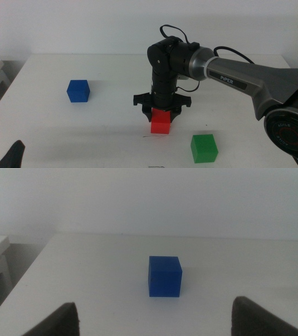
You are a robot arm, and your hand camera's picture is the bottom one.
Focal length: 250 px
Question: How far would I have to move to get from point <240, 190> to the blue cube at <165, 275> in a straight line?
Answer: 325 mm.

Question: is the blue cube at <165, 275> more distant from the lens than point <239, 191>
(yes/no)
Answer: No.

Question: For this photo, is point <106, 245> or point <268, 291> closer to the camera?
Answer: Point <268, 291>.

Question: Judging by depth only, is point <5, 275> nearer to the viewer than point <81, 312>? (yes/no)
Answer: No.

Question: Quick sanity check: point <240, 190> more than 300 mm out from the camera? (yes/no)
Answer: Yes.

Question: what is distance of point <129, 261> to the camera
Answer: 515 mm.

